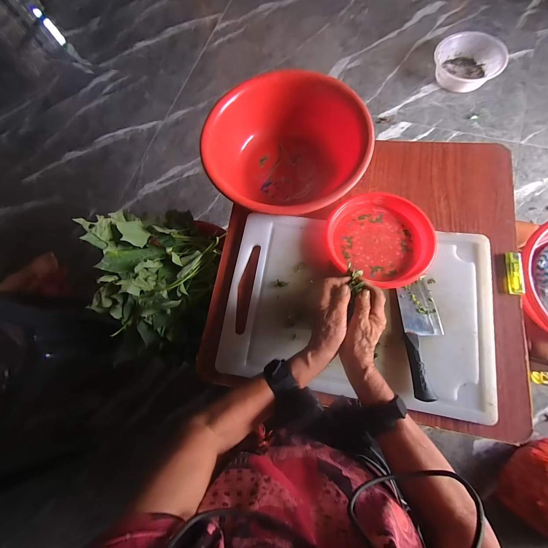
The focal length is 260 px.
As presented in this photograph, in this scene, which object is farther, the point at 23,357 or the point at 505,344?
the point at 23,357

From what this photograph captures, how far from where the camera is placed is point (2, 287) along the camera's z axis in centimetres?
75.6

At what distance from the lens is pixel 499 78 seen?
111.9 cm

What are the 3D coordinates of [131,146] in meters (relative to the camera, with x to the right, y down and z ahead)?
(-0.648, -0.580, 1.168)

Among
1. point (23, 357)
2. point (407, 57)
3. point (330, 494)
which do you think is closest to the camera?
point (330, 494)

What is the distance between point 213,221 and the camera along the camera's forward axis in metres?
1.068

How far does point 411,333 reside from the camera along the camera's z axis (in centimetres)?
45.2

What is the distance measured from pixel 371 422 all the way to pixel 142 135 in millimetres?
1376

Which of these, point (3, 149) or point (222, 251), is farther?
point (3, 149)

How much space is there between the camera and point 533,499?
27.88 inches

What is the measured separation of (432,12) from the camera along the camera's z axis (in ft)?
4.213

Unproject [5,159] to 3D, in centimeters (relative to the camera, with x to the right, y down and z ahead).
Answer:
(-113.0, -48.1, 108.5)

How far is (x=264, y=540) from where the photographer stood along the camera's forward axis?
0.217 meters

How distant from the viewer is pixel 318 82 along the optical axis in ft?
1.747

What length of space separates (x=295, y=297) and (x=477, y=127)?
1.205m

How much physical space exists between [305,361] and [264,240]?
0.882 ft

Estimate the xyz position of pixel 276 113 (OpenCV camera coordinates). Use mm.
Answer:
(5, -360, 579)

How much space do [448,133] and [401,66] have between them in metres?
0.413

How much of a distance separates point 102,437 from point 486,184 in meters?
1.349

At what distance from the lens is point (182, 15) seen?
1.422 metres

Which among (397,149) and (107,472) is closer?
(397,149)

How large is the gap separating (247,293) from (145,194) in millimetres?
831

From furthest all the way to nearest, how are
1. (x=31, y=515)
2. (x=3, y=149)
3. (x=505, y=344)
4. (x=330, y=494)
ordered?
(x=3, y=149)
(x=31, y=515)
(x=505, y=344)
(x=330, y=494)
